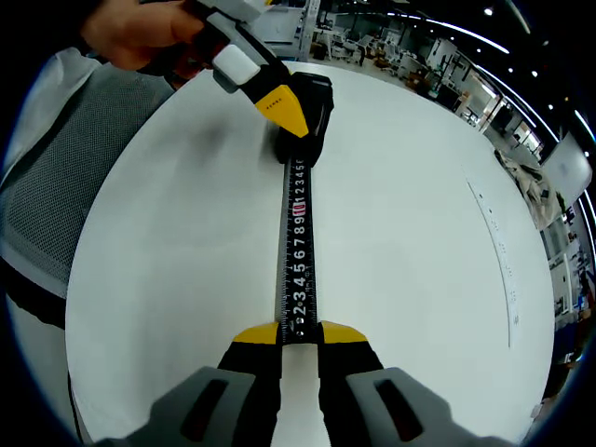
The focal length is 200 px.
<question>Going by depth from the camera, is the black blade at column 298, row 251 the nearer one relative to the point at column 388, row 109? Format: JSON</question>
<answer>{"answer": true}</answer>
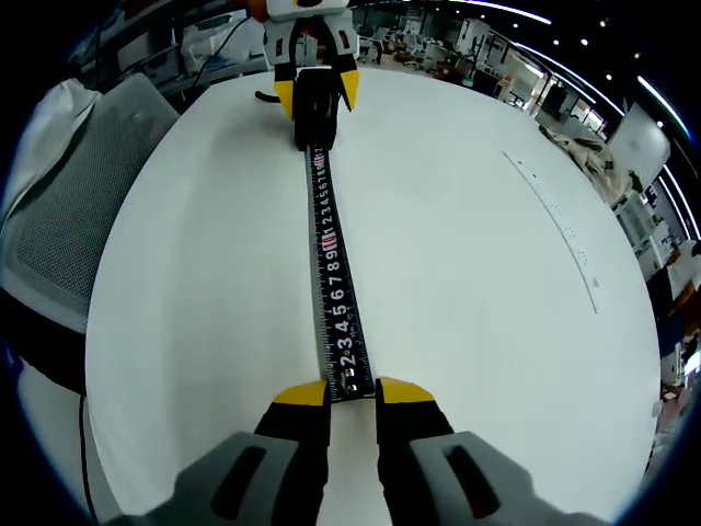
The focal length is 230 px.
<question>Going by depth from the camera, is the point at column 222, row 252 the nearer one relative to the point at column 348, row 313? Format: JSON</question>
<answer>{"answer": false}</answer>
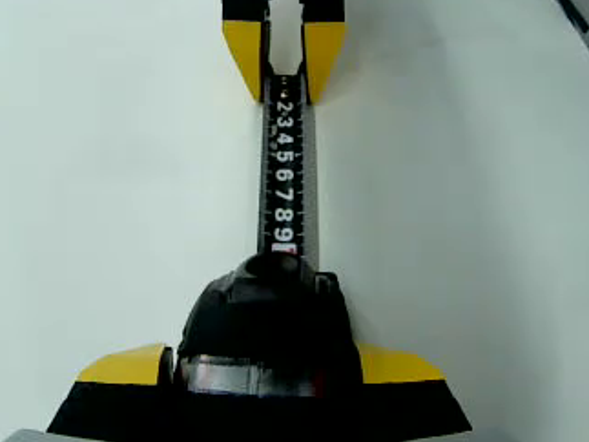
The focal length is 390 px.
<question>Going by depth from the camera, is the point at column 449, row 207 the nearer one relative to the tape measure case at column 265, row 327? Format: JSON</question>
<answer>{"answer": false}</answer>
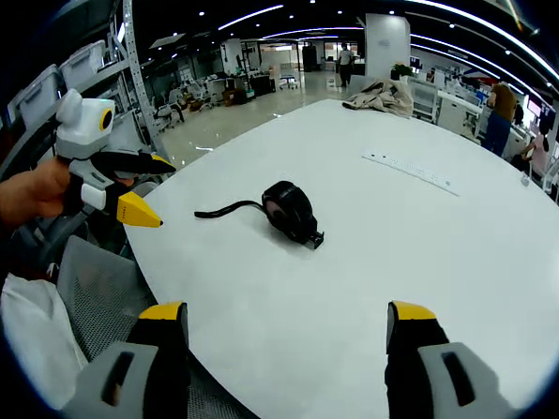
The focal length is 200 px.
<question>Going by depth from the camera, is the tape measure at column 294, row 210 the nearer one relative to the point at column 151, row 192? Format: JSON</question>
<answer>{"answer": true}</answer>
